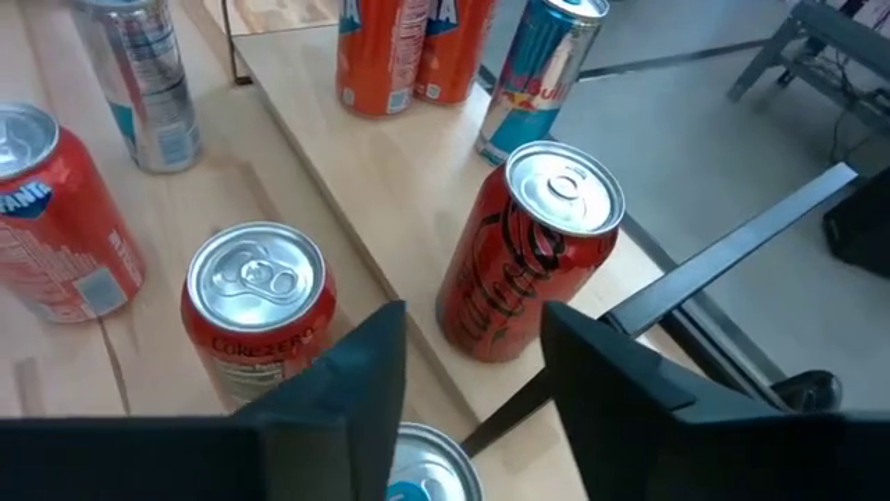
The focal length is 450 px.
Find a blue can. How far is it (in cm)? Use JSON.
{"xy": [558, 29], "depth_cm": 28.4}
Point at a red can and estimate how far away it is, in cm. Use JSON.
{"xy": [538, 237], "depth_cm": 18.1}
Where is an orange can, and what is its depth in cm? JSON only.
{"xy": [381, 22], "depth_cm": 31.2}
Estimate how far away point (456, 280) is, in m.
0.235
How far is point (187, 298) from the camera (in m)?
0.177
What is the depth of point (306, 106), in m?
0.374
